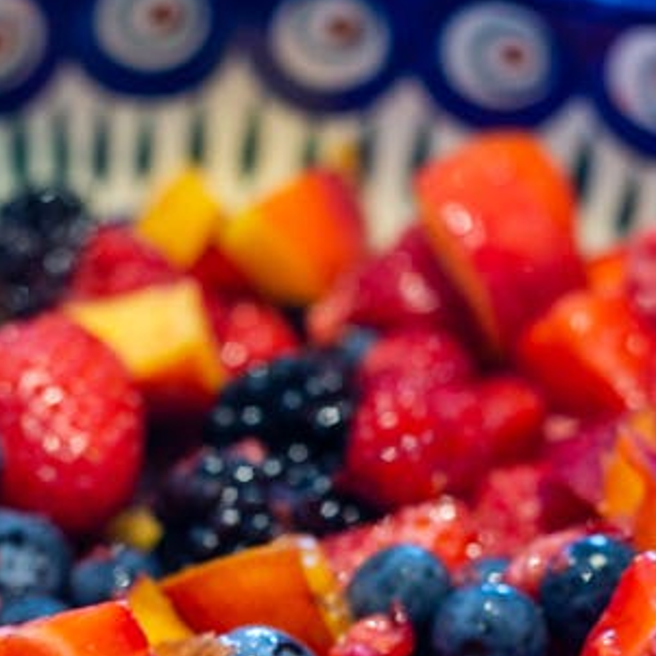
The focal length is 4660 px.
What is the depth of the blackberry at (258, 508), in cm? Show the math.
Opposite edges: (156, 552), (358, 506)
Real size ≈ 2.5 cm
Apparent size = √((358 − 156)² + (552 − 506)²) = 207 px
Depth = focal length × real size ÷ apparent size = 4660 × 2.5 ÷ 207 = 56.3 cm
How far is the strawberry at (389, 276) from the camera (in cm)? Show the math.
Opposite edges: (308, 321), (469, 321)
Real size ≈ 2.1 cm
Apparent size = 469 − 308 = 161 px
Depth = focal length × real size ÷ apparent size = 4660 × 2.1 ÷ 161 = 60.8 cm
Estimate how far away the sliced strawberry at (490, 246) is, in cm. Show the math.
Opposite edges: (460, 144), (550, 308)
Real size ≈ 2.4 cm
Apparent size = √((550 − 460)² + (308 − 144)²) = 187 px
Depth = focal length × real size ÷ apparent size = 4660 × 2.4 ÷ 187 = 59.8 cm
